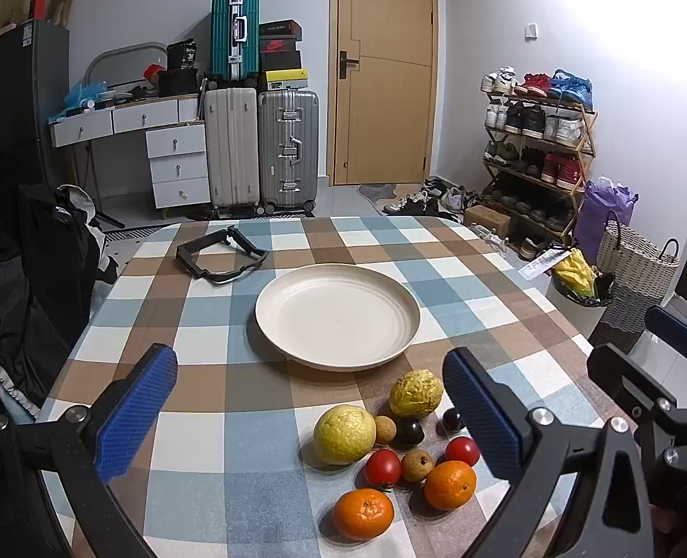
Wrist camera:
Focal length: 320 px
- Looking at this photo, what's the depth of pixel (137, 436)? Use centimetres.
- Approximately 7.0 centimetres.
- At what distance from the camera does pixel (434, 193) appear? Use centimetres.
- Approximately 226.6 centimetres.
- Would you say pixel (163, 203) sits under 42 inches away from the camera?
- no
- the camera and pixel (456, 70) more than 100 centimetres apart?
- yes
